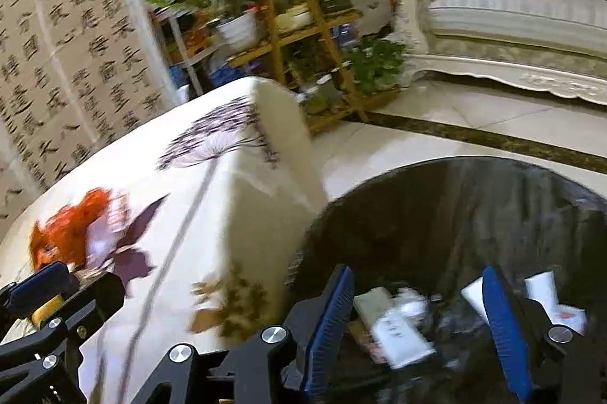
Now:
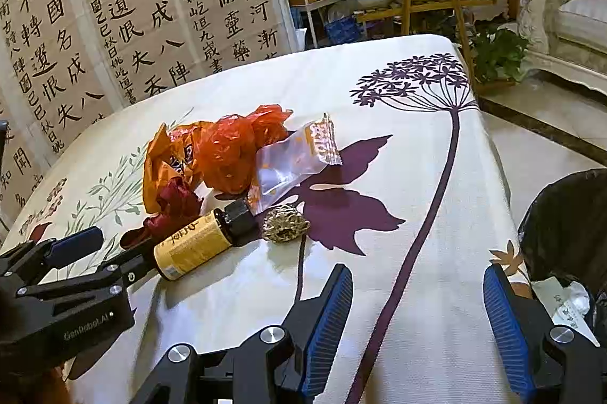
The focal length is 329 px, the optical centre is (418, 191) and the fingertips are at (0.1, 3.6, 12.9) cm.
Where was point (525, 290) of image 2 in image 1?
[206, 316]
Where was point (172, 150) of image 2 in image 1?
[44, 239]
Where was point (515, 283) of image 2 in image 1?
[201, 310]
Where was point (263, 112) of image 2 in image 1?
[89, 197]
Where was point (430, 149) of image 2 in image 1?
[188, 200]
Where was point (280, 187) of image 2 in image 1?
[98, 255]
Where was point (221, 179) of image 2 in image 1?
[69, 256]
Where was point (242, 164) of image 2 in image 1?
[77, 242]
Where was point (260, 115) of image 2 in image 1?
[87, 199]
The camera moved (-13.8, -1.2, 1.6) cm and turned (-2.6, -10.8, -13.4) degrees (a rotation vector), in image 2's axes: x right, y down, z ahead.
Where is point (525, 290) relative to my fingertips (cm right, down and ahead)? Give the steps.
Match in image 1: (206, 316)
Lens distortion: too large to triangulate
Estimated depth ≈ 13.9 cm
Right of the camera ≈ 4.8 cm
Down from the camera ≈ 4.5 cm
Offset = (right, down, depth) - fingertips = (4.8, 4.5, 13.9) - (0.1, 3.6, 12.9) = (4.7, 0.9, 1.0) cm
Would closing now pinch that exact spot? maybe
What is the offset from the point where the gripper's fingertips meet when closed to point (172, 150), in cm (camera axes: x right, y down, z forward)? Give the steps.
Match in image 1: (44, 239)
Lens distortion: too large to triangulate
Estimated depth ≈ 20.3 cm
Right of the camera ≈ -19.3 cm
Down from the camera ≈ -3.2 cm
Offset = (right, down, depth) - fingertips = (-19.3, -3.2, 20.3) - (0.1, 3.6, 12.9) = (-19.4, -6.8, 7.4) cm
Would closing now pinch that exact spot? no
